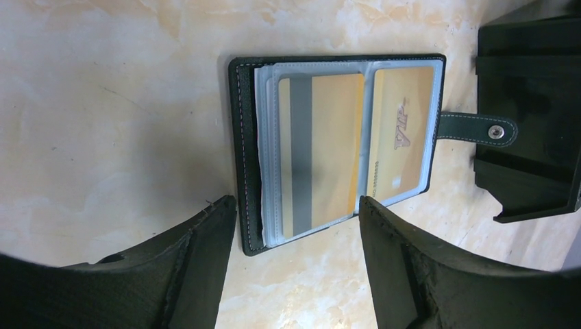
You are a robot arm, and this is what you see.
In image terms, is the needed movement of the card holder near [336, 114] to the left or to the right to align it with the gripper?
left

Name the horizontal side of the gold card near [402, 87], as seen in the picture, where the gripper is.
left

